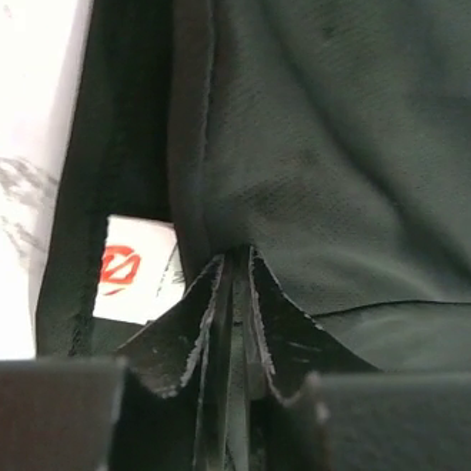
Query: For my lab report, what is the width of the small white label? In mm, please.
Result: 22
Query: How far into the scene is the small white label, counting from the camera? In mm, please.
Result: 147
